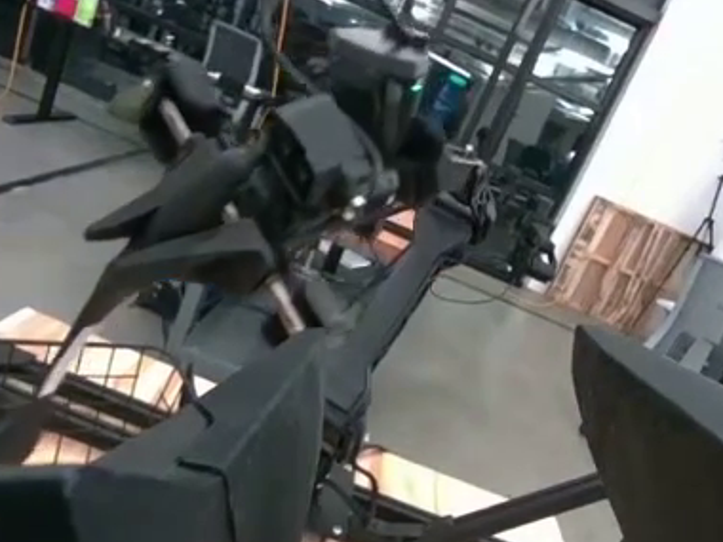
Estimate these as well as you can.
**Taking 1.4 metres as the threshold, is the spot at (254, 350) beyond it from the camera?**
Yes

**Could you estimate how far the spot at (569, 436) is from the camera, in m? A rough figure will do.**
3.1 metres

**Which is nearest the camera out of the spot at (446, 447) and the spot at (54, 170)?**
The spot at (446, 447)

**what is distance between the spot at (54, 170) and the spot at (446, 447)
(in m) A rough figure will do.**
2.8 metres

